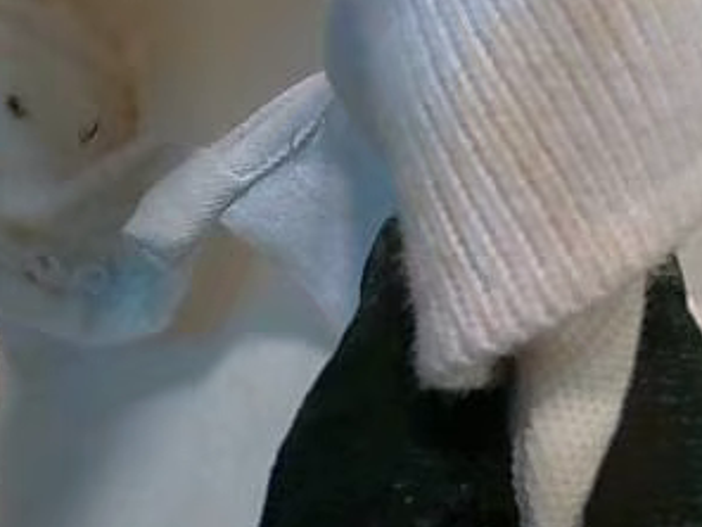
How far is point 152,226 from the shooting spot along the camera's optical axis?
123 millimetres

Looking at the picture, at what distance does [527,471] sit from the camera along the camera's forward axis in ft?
0.204

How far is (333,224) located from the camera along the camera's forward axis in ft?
0.357

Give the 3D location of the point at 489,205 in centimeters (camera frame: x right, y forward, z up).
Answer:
(0.8, 5.6, 0.3)

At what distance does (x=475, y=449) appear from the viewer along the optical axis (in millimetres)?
63

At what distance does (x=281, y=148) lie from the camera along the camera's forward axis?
11.2 cm

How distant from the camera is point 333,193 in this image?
108mm

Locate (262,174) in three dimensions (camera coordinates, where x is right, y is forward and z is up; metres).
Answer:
(-0.011, 0.114, 0.011)

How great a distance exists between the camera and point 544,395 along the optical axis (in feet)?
0.204

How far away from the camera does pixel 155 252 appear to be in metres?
0.129

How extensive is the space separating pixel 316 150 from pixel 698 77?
0.059 m

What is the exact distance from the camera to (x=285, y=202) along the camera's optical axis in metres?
0.113

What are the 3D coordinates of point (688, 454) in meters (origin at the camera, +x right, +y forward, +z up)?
(0.021, 0.061, -0.012)
